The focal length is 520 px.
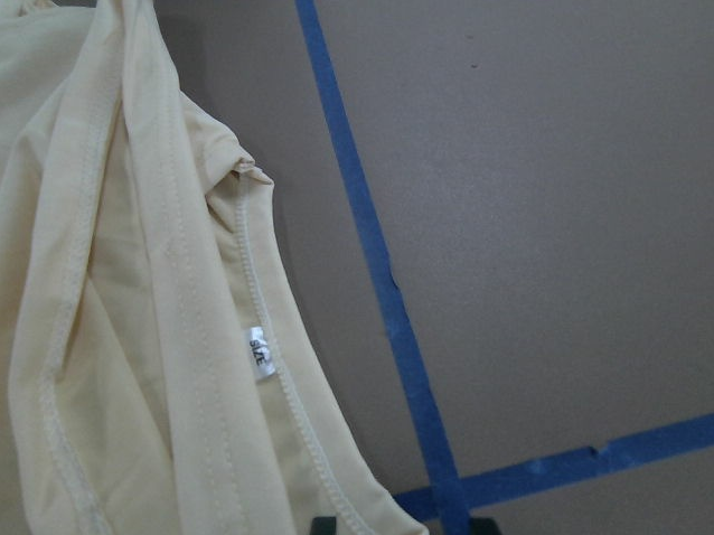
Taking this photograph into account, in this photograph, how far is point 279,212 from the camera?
0.23m

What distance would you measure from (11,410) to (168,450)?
2.19 inches

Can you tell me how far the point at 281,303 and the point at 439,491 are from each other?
0.09 m

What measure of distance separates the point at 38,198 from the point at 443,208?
180 millimetres

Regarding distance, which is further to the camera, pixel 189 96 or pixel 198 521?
pixel 189 96

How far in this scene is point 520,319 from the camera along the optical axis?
19.9 cm

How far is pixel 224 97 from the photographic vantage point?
0.854ft

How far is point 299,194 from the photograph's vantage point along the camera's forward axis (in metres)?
0.23

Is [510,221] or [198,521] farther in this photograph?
[510,221]

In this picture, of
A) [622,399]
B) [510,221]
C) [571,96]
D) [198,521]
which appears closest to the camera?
[198,521]

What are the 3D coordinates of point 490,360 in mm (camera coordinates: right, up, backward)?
(50, -35, -193)

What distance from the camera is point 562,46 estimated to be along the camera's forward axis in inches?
10.31

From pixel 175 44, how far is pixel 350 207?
0.476 feet

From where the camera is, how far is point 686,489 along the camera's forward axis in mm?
170

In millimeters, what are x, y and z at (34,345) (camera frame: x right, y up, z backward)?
(-119, -29, -190)

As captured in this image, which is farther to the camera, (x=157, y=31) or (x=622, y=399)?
(x=157, y=31)

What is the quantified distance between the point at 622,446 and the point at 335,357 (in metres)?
0.10

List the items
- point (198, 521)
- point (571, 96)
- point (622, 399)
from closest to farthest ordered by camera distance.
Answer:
point (198, 521) → point (622, 399) → point (571, 96)

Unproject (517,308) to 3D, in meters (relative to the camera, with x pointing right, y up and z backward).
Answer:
(0.063, -0.016, -0.201)

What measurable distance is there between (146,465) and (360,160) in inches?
5.95

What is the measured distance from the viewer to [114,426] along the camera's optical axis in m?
0.19

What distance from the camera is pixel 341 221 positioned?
0.22m

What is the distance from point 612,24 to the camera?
0.27 meters
